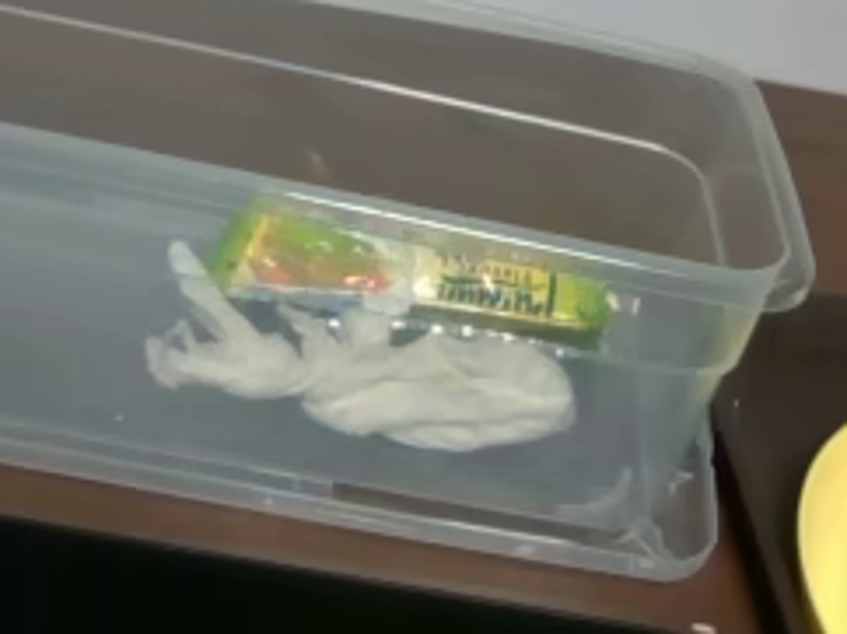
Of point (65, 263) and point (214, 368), point (65, 263) is higher.
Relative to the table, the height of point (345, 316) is 64 mm.
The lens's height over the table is 235 mm.
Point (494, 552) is 0 mm above the table.
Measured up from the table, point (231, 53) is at 68 mm.
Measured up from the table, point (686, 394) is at 57 mm.
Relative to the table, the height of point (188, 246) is 77 mm.
